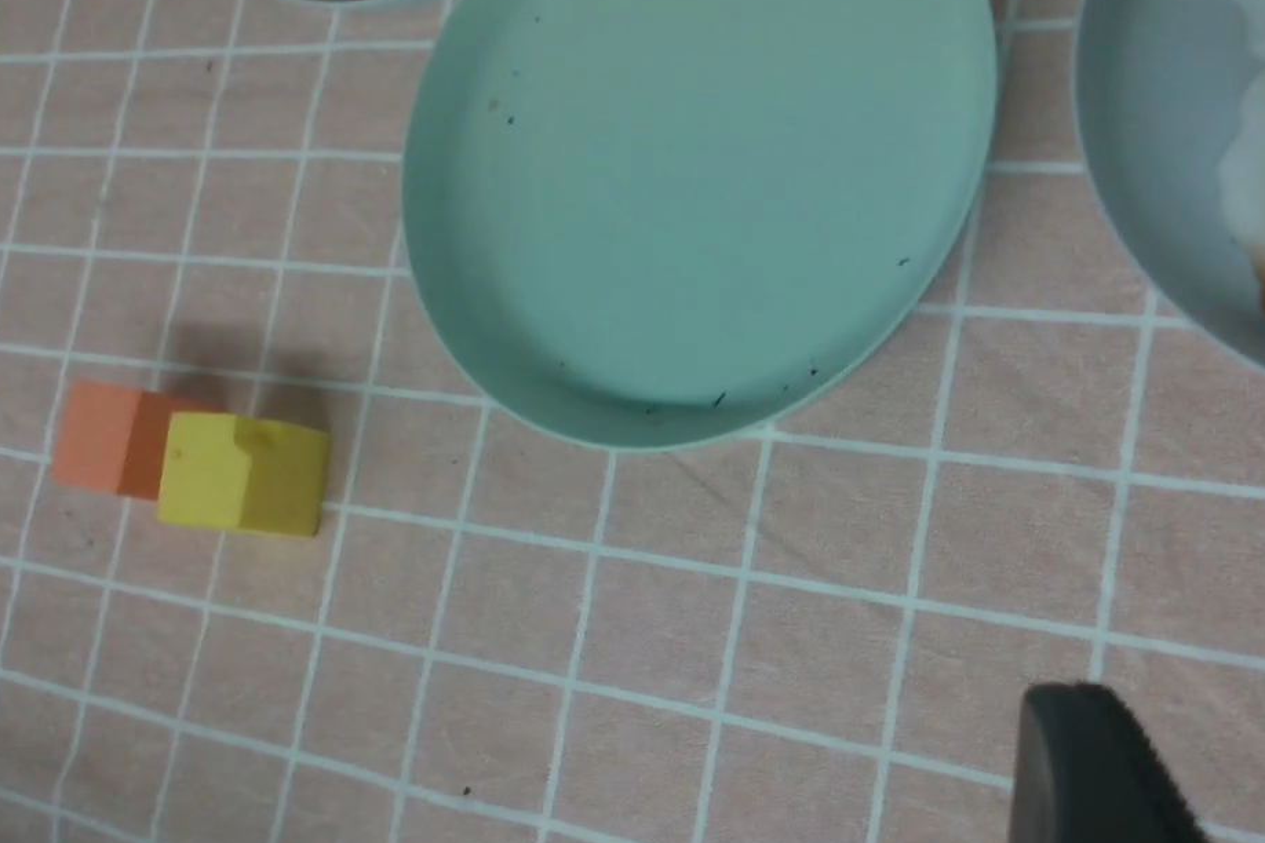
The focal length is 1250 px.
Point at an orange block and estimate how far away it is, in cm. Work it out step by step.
Location: (108, 451)
Edge pixels: (121, 493), (142, 389)
Apparent size = √((142 - 121)² + (493 - 389)²) = 106 px
Actual size ≈ 3.4 cm
Depth = focal length × actual size / apparent size = 1250 × 3.4 / 106 = 40.1 cm
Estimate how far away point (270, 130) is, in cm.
45.0
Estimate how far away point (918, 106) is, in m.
0.34
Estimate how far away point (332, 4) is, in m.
0.42
